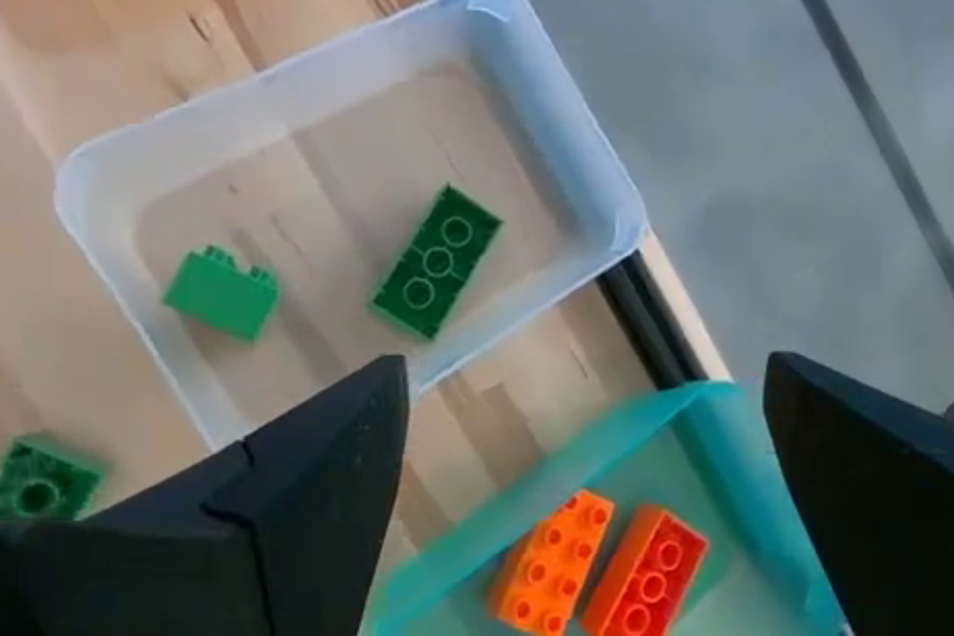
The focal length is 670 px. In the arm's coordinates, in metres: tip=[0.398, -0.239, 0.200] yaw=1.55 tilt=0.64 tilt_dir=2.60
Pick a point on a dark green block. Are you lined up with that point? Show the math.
Dark green block: at (44, 484)
Where the gripper would land if it went straight down: (391, 387)
Offset right in the picture ≈ -0.122 m
Offset up in the picture ≈ -0.035 m
Picture right, in the arm's axes = (cos(yaw), sin(yaw)) = (cos(1.55), sin(1.55)) = (0.021, 1.000)
Picture up, in the arm's axes = (-sin(yaw), cos(yaw)) = (-1.000, 0.021)
Move = offset right × picture right + offset up × picture up = -0.122 × (0.021, 1.000) + (-0.035) × (-1.000, 0.021) = (0.032, -0.123) m
New position = tip + move = (0.398, -0.239) + (0.032, -0.123) = (0.430, -0.362) m
Length of the move = √(0.032² + (-0.123)²) = 0.127 m
Lined up (within 0.02 m)? 0.127 ≥ 0.02, so no
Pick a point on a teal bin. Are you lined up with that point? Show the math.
Teal bin: at (676, 451)
Where the gripper would land if it went straight down: (391, 387)
Offset right in the picture ≈ 0.148 m
Offset up in the picture ≈ -0.031 m
Picture right, in the arm's axes = (cos(yaw), sin(yaw)) = (cos(1.55), sin(1.55)) = (0.021, 1.000)
Picture up, in the arm's axes = (-sin(yaw), cos(yaw)) = (-1.000, 0.021)
Move = offset right × picture right + offset up × picture up = 0.148 × (0.021, 1.000) + (-0.031) × (-1.000, 0.021) = (0.034, 0.147) m
New position = tip + move = (0.398, -0.239) + (0.034, 0.147) = (0.432, -0.092) m
Length of the move = √(0.034² + 0.147²) = 0.151 m
Lined up (within 0.02 m)? 0.151 ≥ 0.02, so no
